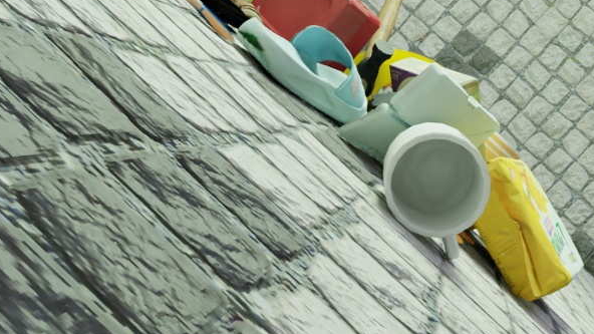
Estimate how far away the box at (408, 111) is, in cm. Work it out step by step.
Edge pixels: (367, 154), (463, 87)
Actual size ≈ 13.2 cm
Apparent size = sqrt((463 - 367)^2 + (154 - 87)^2) = 117 px
Focal length ≈ 920 px
Depth = focal length * actual size / apparent size = 920 * 13.2 / 117 = 103.8 cm
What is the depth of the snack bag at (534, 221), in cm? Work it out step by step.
Edge pixels: (487, 160), (561, 288)
Actual size ≈ 17.2 cm
Apparent size = sqrt((561 - 487)^2 + (288 - 160)^2) = 148 px
Depth = focal length * actual size / apparent size = 920 * 17.2 / 148 = 106.9 cm
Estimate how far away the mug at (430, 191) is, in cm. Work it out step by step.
Edge pixels: (389, 147), (482, 213)
Actual size ≈ 10.4 cm
Apparent size = sqrt((482 - 389)^2 + (213 - 147)^2) = 114 px
Depth = focal length * actual size / apparent size = 920 * 10.4 / 114 = 83.9 cm
